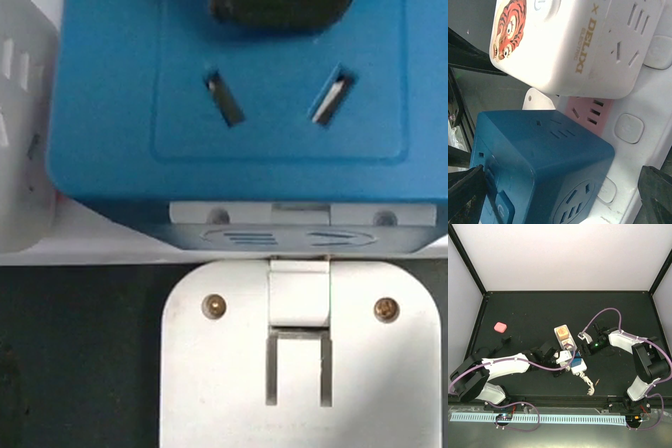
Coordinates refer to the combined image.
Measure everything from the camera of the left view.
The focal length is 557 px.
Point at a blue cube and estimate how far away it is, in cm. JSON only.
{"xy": [288, 107], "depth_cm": 6.9}
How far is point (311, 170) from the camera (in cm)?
6.7
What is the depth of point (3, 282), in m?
0.16
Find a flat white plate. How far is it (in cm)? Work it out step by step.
Position in the image: (301, 417)
Edge pixels: (160, 388), (439, 388)
Apparent size = 439 − 160 = 279 px
True size ≈ 6.5 cm
Depth = focal length × true size / apparent size = 557 × 6.5 / 279 = 13.0 cm
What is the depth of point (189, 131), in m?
0.07
